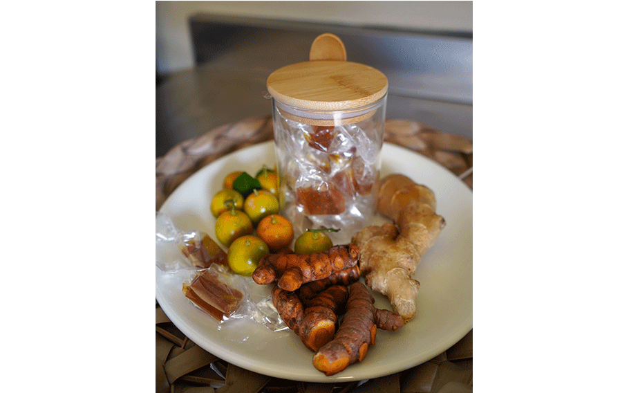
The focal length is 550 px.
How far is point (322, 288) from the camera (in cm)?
41.6
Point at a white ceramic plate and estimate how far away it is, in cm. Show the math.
Position in the image: (285, 346)
Opposite edges: (155, 282), (471, 279)
Span in pixels = √((471 − 155)² + (282 − 279)²) = 316 px
Real span ≈ 23.9 cm
Distance = focal length × real span ÷ span in pixels = 550 × 23.9 ÷ 316 = 41.6 cm
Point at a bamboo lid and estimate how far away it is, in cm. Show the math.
Position in the image: (327, 85)
Opposite edges: (267, 85), (387, 85)
Span in pixels = 387 − 267 = 120 px
Real span ≈ 9.5 cm
Distance = focal length × real span ÷ span in pixels = 550 × 9.5 ÷ 120 = 43.5 cm
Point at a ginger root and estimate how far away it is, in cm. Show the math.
Position in the image: (400, 245)
Opposite edges: (393, 309), (408, 178)
Span in pixels = √((408 − 393)² + (309 − 178)²) = 132 px
Real span ≈ 10.6 cm
Distance = focal length × real span ÷ span in pixels = 550 × 10.6 ÷ 132 = 44.2 cm
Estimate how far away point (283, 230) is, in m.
0.457
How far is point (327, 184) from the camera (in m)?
0.468
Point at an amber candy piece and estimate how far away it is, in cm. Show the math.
Position in the image: (213, 295)
Opposite edges: (184, 284), (237, 308)
Span in pixels = √((237 − 184)² + (308 − 284)²) = 58 px
Real span ≈ 4.3 cm
Distance = focal length × real span ÷ span in pixels = 550 × 4.3 ÷ 58 = 40.8 cm
